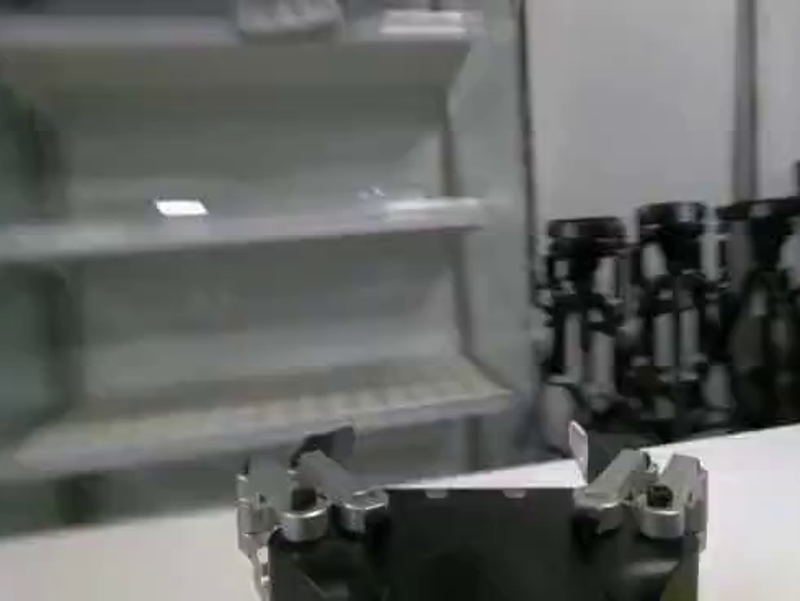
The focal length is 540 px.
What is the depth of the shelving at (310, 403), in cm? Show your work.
True size ≈ 87.6 cm
Endpoints: (13, 448), (485, 378)
Size in pixels = √((485 − 13)² + (448 − 378)²) = 477 px
Depth = focal length × true size / size in pixels = 540 × 87.6 / 477 = 99.2 cm
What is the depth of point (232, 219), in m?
0.901
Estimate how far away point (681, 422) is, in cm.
125.8
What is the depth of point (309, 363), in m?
1.318
